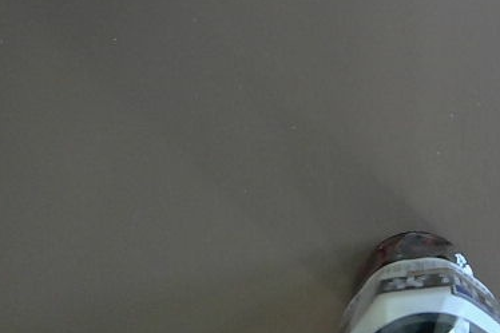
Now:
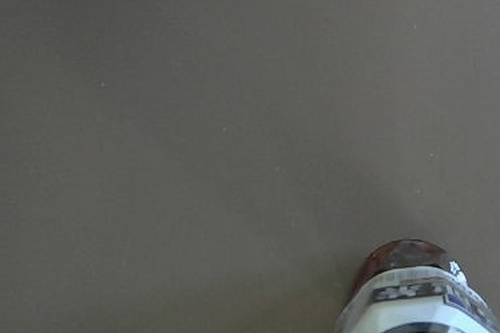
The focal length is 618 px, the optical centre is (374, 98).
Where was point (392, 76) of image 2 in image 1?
[413, 35]
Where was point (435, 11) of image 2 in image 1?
out of view
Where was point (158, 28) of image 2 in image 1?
out of view
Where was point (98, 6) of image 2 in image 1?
out of view
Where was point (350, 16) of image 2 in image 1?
out of view
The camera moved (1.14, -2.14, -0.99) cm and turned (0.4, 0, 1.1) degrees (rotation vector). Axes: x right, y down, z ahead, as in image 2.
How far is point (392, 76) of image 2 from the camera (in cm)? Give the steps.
In image 1: (413, 35)
Lens distortion: small
Corrected for the turn = (413, 35) rotated by (-0.4, 0, -1.1) degrees = (412, 39)
Shift in y = 39 - 76 = -37 px
Pixels from centre = 39 - 98 = -59 px
Depth = (focal length * move down - pixels from centre * move ahead) / shift = (618 * (-2.14) - (-59) * (-0.99)) / (-37) = (-1322.52 - 58.41) / (-37) = -1380.93 / (-37) = 37.3 cm
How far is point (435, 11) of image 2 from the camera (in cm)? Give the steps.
In image 1: out of view, so can't triangulate
Depth by eye ~ 37.4 cm
